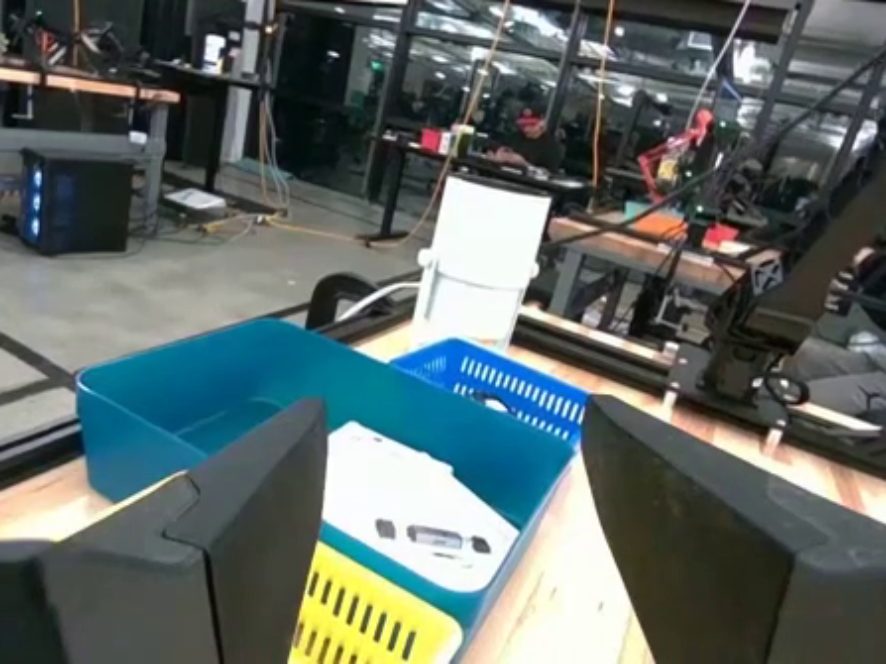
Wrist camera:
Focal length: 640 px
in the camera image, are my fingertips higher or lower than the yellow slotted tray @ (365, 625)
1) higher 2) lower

1)

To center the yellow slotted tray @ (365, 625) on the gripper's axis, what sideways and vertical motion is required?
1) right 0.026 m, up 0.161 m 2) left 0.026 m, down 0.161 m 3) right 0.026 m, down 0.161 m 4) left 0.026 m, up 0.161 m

2)

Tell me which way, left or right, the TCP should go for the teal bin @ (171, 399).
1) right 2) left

2)

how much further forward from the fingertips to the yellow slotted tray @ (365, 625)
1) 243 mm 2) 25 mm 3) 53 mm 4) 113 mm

4)

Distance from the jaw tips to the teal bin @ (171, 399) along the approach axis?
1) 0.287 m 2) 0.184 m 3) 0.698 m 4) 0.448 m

1)

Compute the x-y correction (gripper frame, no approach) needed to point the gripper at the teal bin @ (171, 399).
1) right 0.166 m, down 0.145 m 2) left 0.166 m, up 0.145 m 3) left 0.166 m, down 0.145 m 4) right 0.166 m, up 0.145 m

3)

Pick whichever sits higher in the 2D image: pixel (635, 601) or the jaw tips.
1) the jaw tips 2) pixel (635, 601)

1)

